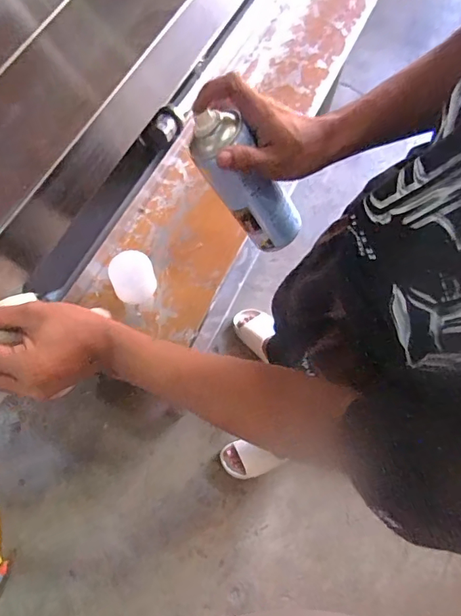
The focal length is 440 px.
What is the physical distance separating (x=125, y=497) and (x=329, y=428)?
107.6cm

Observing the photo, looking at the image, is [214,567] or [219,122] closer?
[219,122]

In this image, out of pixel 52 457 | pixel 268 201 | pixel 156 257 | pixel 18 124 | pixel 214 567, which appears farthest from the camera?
pixel 52 457

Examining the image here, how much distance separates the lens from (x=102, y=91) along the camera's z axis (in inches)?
18.06

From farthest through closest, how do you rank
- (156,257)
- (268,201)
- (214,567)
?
(214,567)
(156,257)
(268,201)

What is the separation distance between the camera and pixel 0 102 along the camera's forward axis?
44.8 cm

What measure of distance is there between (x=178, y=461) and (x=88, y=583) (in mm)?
416

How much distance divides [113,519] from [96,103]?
1128 mm

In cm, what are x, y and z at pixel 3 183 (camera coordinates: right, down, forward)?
(-20.8, -11.1, 41.6)

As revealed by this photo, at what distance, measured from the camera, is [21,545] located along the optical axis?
3.668 ft

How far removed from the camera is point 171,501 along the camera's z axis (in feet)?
4.15

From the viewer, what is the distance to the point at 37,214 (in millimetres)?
430

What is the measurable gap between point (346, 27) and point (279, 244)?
63.5 centimetres

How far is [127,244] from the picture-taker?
0.73 metres

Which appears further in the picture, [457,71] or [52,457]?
[52,457]

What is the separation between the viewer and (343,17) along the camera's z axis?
3.190 feet

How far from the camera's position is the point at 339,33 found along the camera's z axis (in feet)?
3.11

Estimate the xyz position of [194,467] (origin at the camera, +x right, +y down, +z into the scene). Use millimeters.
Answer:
(-117, 509, 1347)

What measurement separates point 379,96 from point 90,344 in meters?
0.37

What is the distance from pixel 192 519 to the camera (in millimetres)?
1223

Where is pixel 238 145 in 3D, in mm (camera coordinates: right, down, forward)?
(6, -151, 447)

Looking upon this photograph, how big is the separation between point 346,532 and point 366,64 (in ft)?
6.50

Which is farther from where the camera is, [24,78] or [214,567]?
[214,567]
